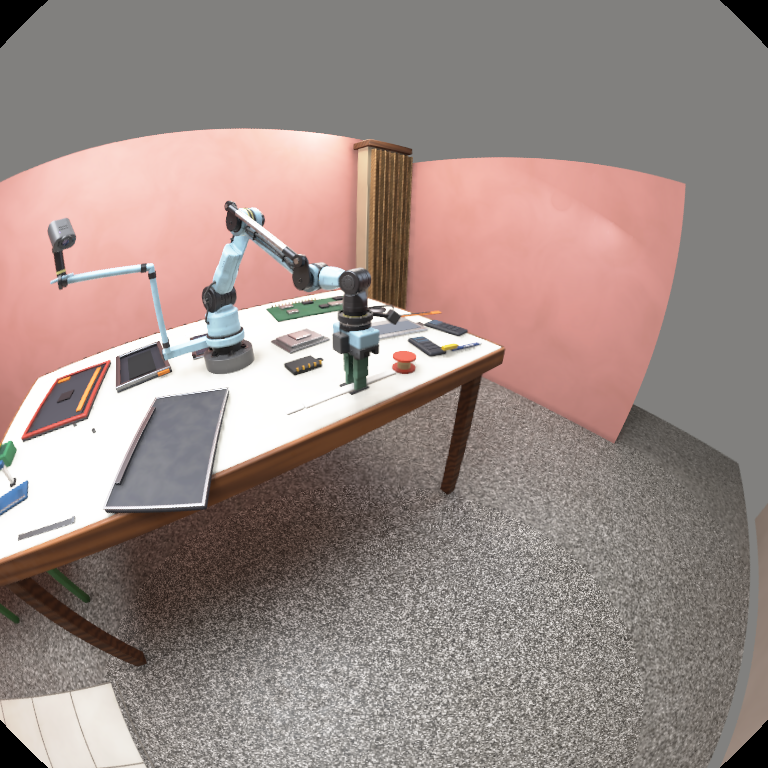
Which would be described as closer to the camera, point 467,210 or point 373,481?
point 373,481

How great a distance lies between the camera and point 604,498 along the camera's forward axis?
126.9 cm

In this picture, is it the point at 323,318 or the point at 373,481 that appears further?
the point at 373,481

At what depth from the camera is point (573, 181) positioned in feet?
4.354

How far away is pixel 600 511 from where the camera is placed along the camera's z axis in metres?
1.200

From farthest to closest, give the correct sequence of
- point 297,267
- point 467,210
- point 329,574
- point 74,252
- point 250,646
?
point 467,210, point 74,252, point 329,574, point 250,646, point 297,267

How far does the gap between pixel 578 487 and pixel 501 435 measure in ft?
1.882

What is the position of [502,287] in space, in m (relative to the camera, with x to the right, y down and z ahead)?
(0.846, -0.689, 2.012)

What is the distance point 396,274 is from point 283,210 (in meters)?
1.135

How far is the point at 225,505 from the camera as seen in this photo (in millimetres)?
1232

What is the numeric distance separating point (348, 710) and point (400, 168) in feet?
10.596

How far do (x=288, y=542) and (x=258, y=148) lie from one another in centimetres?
239.7

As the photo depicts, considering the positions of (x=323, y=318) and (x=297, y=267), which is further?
(x=323, y=318)

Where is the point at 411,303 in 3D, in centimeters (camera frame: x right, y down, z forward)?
(25.4, -74.3, 276.7)

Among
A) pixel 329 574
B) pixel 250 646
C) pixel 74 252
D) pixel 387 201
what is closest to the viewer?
pixel 250 646

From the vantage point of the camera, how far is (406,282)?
2705mm

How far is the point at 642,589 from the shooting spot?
0.778 m

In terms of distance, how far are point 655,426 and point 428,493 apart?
2.042m

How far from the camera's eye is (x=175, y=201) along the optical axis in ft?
4.622

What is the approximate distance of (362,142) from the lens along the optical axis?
1.893 metres

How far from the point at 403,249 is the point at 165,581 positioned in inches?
110.38

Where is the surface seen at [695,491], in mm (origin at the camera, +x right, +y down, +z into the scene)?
(2025, 699, 1168)

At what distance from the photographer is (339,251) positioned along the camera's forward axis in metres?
2.409
